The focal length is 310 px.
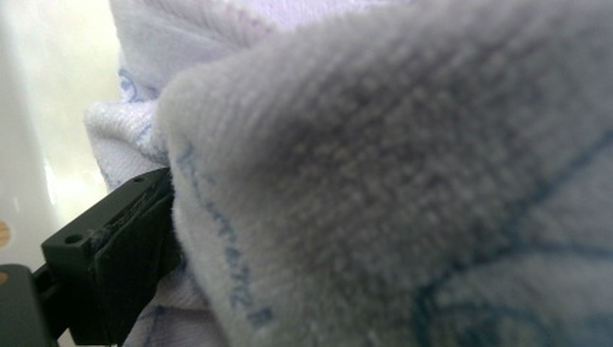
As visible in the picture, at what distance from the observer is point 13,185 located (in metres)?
0.102

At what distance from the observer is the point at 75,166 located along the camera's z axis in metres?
0.113

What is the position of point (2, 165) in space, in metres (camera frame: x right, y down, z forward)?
(-0.098, -0.003, 0.101)

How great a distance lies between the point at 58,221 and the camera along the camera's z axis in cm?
11.0

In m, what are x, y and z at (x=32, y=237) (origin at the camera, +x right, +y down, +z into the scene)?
(-0.091, 0.021, 0.103)

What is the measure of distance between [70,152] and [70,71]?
1.16 inches

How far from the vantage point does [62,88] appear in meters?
0.113

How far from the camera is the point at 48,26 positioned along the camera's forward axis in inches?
4.46

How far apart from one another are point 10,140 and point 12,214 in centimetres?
2.5

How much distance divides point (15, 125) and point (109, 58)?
1.53 inches

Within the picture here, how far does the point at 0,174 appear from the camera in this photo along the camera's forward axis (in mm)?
100

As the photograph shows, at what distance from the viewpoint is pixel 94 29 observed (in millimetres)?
113

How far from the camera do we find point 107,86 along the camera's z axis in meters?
0.112

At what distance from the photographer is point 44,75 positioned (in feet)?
0.371

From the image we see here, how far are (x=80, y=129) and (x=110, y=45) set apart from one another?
3.2cm

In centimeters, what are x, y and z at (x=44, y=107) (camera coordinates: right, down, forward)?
(-9.5, -2.4, 11.3)
